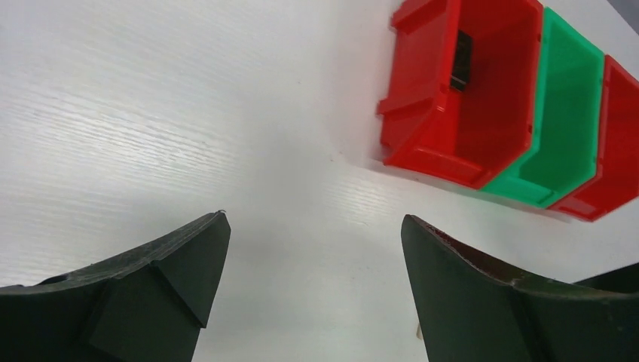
(1) Which way should the gripper drift, right or left, to bump into the red bin at (456, 130)?
A) left
B) right
Solution: B
(2) Which half of the picture (left or right) would you mask so that the green bin at (555, 167) stays visible?
A) left
B) right
Solution: A
(3) Is the red bin at (456, 130) farther from the left or right edge of the photo?
A) right
B) left
Solution: B
